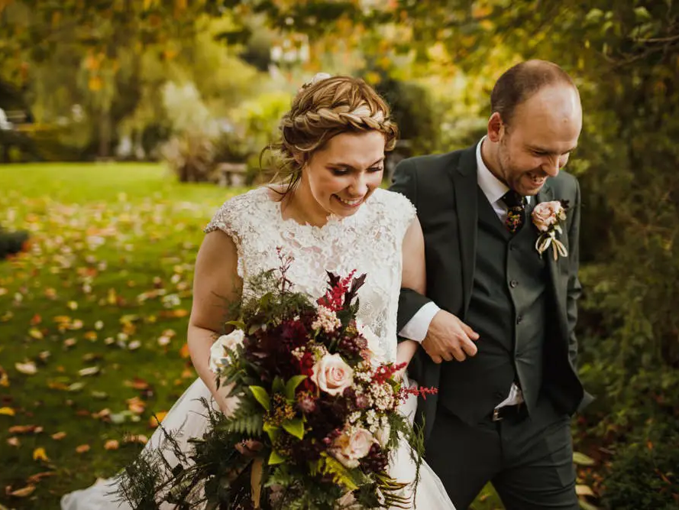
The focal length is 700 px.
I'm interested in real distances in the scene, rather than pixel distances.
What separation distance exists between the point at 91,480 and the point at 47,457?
1.61ft

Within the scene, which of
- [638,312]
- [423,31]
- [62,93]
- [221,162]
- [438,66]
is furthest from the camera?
[62,93]

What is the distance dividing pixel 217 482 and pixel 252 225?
0.93 metres

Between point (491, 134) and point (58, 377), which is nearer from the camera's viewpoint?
point (491, 134)

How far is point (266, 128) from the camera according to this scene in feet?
49.4

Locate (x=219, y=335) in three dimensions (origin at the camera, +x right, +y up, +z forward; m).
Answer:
(-0.39, -0.26, 2.28)

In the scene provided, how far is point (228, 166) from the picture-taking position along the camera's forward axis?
14910mm

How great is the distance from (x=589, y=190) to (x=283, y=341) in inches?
175

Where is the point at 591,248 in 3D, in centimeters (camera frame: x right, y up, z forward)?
(216, 6, 599)

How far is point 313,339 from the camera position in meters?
1.86

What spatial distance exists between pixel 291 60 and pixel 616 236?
1889 cm

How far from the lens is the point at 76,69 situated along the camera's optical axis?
17.3 m

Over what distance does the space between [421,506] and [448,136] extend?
5.81 meters

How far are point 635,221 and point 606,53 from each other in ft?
3.43

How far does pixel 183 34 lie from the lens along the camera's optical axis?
7.55 metres

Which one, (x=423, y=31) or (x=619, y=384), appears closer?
(x=619, y=384)

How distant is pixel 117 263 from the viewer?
30.3 ft

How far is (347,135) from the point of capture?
224 centimetres

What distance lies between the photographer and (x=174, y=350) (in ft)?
21.1

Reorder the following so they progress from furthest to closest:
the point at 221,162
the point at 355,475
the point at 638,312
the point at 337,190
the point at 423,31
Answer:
the point at 221,162
the point at 423,31
the point at 638,312
the point at 337,190
the point at 355,475

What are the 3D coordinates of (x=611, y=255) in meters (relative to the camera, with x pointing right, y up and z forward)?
(2.17, -0.01, 5.57)

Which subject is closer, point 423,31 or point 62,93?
point 423,31

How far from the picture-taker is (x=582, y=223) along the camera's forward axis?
5.98 m
